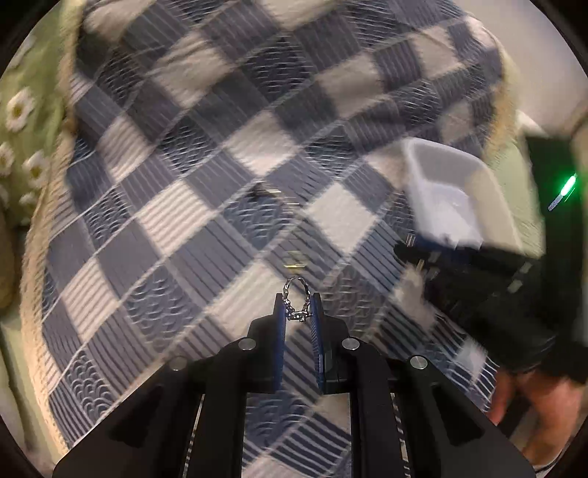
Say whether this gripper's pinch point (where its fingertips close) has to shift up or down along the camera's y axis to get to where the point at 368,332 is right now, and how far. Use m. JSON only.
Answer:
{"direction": "down", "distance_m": 0.063}

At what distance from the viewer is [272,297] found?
226 mm

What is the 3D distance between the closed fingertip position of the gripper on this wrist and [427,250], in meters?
0.106

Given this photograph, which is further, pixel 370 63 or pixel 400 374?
pixel 370 63

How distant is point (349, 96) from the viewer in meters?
0.246

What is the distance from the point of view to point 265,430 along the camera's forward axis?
0.558 ft

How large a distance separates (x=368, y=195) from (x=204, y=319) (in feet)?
0.858

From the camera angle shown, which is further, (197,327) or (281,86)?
(281,86)

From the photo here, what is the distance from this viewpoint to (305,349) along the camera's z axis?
21.1cm

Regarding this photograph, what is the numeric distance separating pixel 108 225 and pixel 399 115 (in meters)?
0.424

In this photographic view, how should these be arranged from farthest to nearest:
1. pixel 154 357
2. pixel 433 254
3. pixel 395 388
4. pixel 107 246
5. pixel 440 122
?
pixel 440 122
pixel 107 246
pixel 154 357
pixel 433 254
pixel 395 388

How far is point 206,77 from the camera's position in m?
0.199

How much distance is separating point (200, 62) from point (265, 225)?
0.215 meters

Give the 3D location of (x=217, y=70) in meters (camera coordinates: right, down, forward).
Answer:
(-0.087, -0.202, 0.195)

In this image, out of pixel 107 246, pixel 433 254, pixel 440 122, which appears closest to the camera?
pixel 433 254

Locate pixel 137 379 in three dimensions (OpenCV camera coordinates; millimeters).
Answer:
(-159, 138, 161)

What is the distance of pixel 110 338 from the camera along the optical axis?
16.9 centimetres

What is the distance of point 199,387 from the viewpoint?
6.1 cm

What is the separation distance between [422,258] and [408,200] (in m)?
0.217

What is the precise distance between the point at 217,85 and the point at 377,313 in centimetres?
33.0

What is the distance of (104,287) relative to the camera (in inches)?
7.37

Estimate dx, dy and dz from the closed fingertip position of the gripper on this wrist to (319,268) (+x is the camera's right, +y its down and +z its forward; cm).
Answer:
(3.0, -0.8, 11.7)

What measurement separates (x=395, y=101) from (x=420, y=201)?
0.149 meters

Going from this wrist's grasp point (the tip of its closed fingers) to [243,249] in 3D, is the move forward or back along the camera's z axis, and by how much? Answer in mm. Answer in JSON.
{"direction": "forward", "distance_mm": 110}

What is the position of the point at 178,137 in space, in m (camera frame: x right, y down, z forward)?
(-0.154, -0.145, 0.252)

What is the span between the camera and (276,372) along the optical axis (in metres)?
0.069

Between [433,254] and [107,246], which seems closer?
[433,254]
